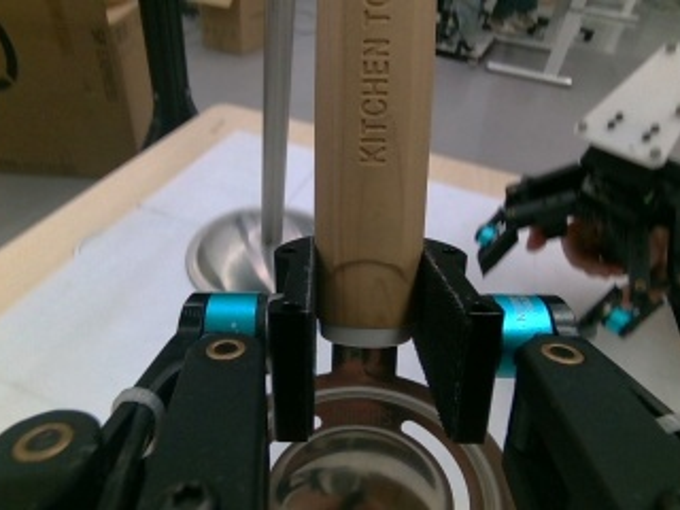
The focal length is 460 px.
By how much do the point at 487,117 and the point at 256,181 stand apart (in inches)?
84.14

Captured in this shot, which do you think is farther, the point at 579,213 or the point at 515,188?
the point at 515,188

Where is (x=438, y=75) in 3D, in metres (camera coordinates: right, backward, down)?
(0.599, -2.825, -1.096)

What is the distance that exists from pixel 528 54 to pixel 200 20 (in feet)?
7.544

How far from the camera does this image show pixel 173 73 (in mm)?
1345

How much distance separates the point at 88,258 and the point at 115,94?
127.0 centimetres

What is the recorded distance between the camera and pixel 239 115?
26.77 inches

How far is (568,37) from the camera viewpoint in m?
2.764

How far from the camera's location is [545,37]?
11.847ft

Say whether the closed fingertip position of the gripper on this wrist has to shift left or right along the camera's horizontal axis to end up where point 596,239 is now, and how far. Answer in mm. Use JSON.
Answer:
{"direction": "right", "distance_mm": 181}

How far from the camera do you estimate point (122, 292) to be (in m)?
0.365

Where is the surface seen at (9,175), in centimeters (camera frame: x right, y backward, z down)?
(-121.4, -162.1, -29.3)

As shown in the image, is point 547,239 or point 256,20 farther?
point 256,20

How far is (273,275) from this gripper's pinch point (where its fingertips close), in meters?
0.292

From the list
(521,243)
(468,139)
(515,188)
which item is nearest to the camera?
(515,188)

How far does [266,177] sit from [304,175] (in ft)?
0.529

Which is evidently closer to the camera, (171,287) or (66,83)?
(171,287)

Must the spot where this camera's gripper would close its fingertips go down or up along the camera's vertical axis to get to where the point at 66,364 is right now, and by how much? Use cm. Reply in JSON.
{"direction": "down", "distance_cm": 6.9}

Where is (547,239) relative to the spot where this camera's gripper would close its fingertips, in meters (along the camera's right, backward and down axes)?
(0.146, -0.230, -0.018)

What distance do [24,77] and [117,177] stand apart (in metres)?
1.246

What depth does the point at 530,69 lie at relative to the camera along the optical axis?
2.972 m

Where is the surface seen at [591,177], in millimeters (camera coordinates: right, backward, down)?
(173, -323, -53)

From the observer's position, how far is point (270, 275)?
397 mm

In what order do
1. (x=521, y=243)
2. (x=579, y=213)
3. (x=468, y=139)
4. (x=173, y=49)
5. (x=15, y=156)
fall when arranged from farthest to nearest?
(x=468, y=139)
(x=15, y=156)
(x=173, y=49)
(x=521, y=243)
(x=579, y=213)

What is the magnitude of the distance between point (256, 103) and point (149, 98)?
2.591 ft

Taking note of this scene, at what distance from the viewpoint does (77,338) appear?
1.064 ft

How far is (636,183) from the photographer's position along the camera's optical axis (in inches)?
11.72
